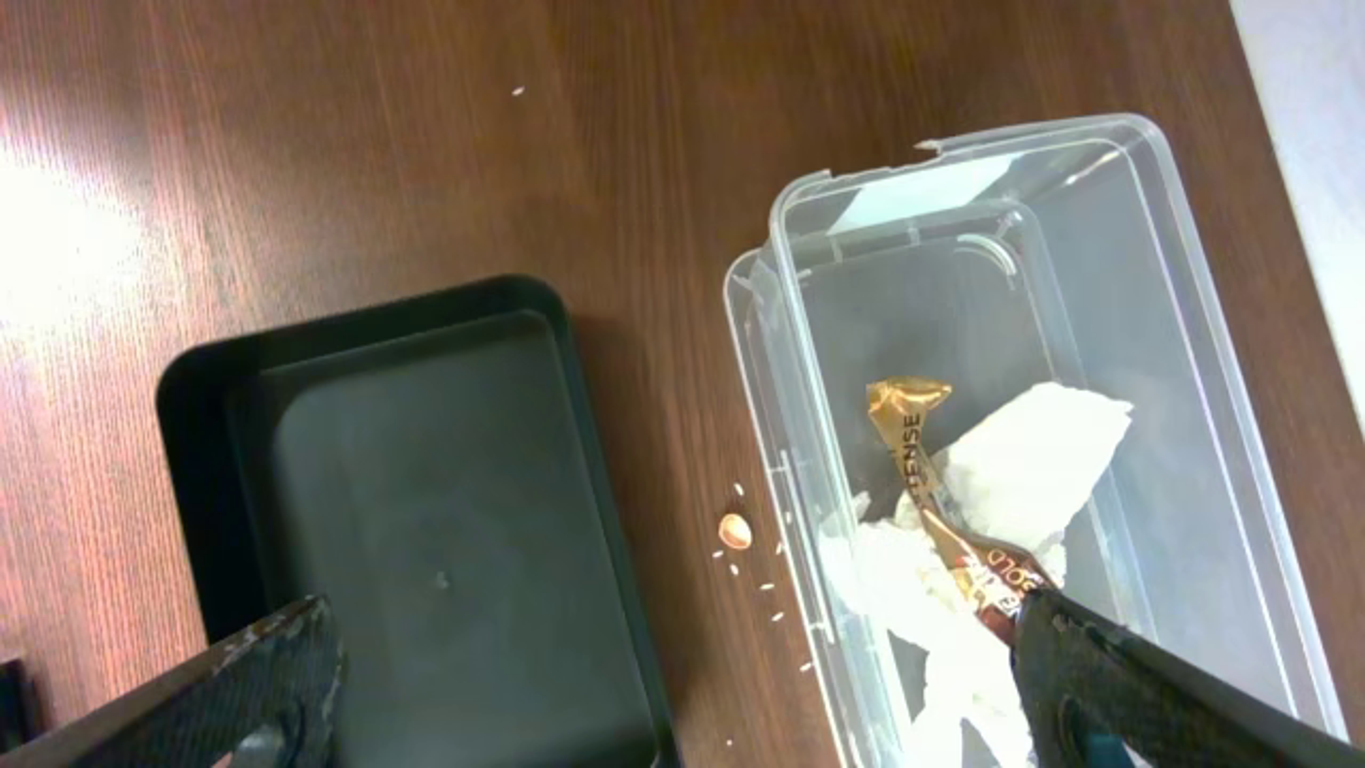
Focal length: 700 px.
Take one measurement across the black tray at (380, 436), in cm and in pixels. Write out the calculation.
Actual span ≈ 19.1 cm
Edge pixels: (203, 609), (615, 514)
Apparent span = √((615 − 203)² + (609 − 514)²) = 423 px
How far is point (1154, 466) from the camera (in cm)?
35.6
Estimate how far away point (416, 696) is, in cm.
34.3
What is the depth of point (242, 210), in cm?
35.7
